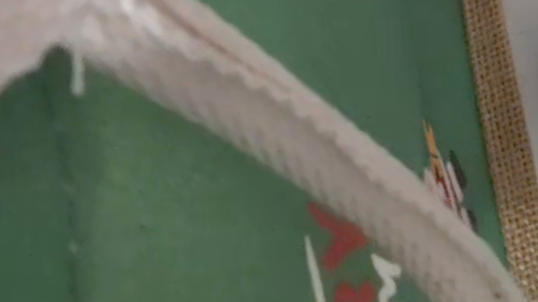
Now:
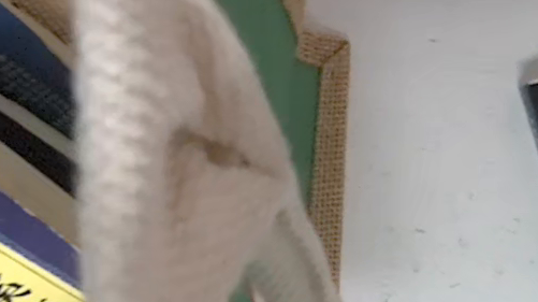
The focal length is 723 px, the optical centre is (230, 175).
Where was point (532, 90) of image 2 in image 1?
out of view
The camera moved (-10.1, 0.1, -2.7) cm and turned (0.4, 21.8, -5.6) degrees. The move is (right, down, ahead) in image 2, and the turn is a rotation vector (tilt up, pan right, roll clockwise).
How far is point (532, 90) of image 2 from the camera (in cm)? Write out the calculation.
In image 1: out of view, so can't triangulate
Estimated depth: about 27.3 cm
